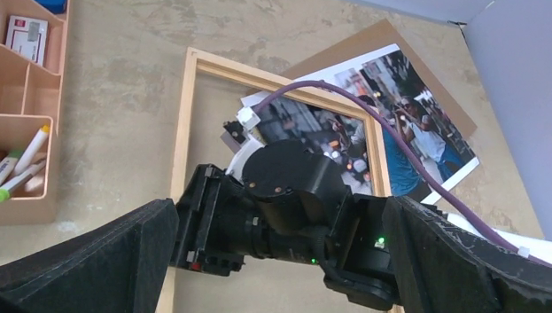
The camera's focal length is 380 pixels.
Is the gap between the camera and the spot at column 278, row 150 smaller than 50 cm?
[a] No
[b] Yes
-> b
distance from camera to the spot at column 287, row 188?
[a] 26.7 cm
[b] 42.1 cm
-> a
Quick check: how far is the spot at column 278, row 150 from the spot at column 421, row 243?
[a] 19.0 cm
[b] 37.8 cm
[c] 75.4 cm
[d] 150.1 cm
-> a
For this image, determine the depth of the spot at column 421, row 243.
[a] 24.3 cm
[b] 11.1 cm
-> b
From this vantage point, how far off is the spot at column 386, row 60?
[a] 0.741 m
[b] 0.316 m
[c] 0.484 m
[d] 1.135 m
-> a
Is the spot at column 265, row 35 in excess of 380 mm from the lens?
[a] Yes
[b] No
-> a
